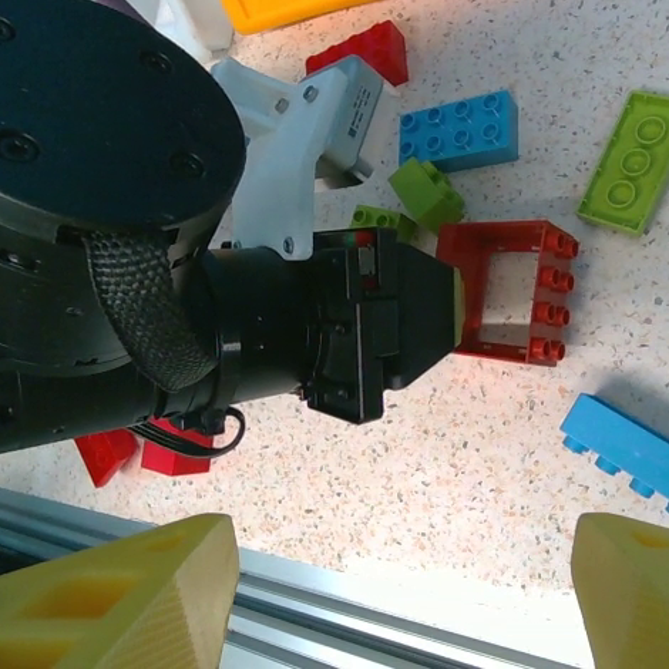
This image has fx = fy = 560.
Would nudging the lime green brick at pixel (429, 198) leftward in the camera's view give it more room from the blue brick at pixel (659, 466)? Return JSON.
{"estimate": "yes"}
Taking the top-left corner as the origin, which would have the minimum y pixel coordinate, the blue brick at pixel (659, 466) or the lime green brick at pixel (429, 198)? Return JSON.
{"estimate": "the lime green brick"}
Which side of the lime green brick at pixel (429, 198), right or left from the camera's view, can a gripper come in from sideways with no risk of bumping the blue brick at pixel (659, 466)? Return JSON.
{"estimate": "left"}
